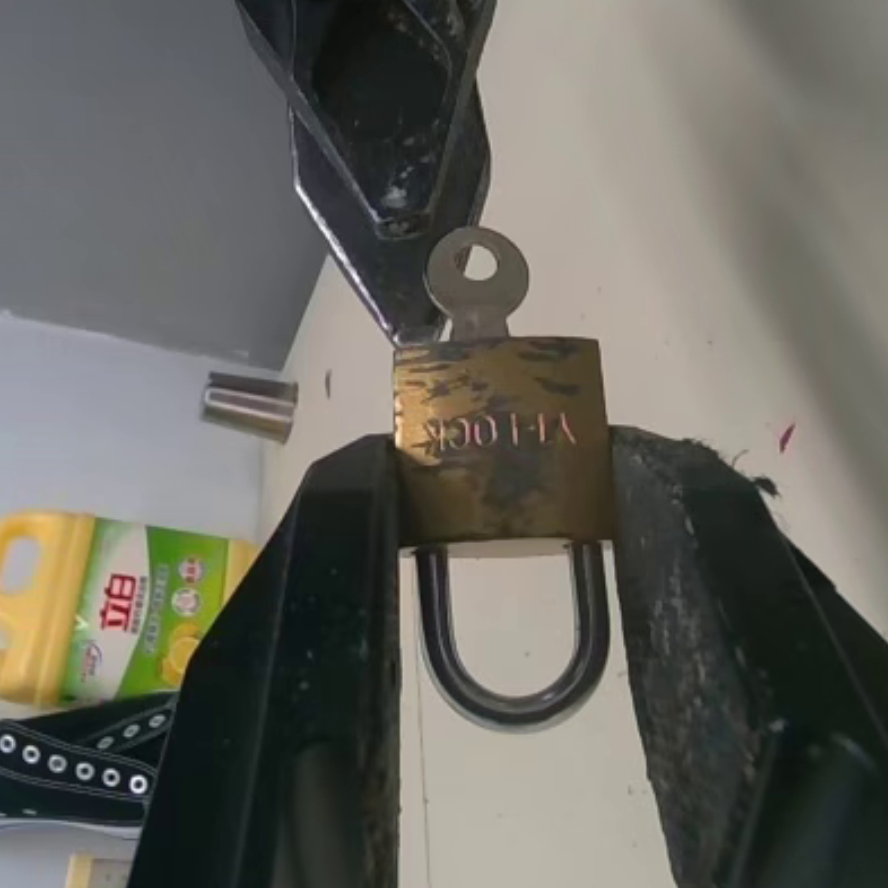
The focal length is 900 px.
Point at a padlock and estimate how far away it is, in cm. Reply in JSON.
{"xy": [502, 432], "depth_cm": 9.4}
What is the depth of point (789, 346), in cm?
18.2
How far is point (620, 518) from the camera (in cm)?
9.2
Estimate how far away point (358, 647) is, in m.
0.065
